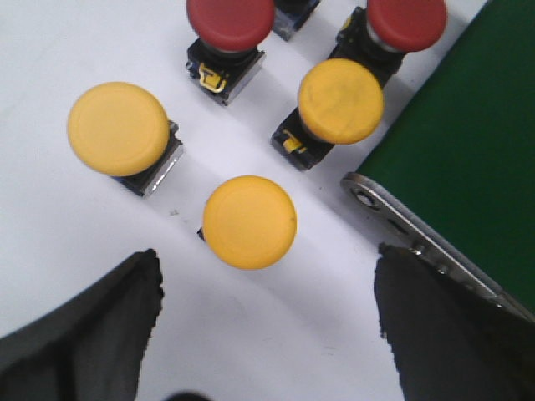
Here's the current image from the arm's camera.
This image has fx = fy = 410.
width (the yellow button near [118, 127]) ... 4 centimetres
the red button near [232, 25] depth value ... 17 centimetres
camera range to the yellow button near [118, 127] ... 16 centimetres
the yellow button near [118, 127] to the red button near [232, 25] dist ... 6 centimetres
